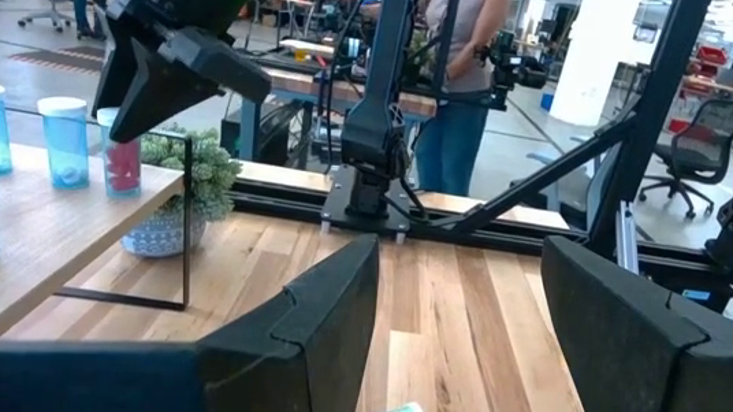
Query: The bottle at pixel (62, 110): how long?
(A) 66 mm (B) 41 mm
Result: A
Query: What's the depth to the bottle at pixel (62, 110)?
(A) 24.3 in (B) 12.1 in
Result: B
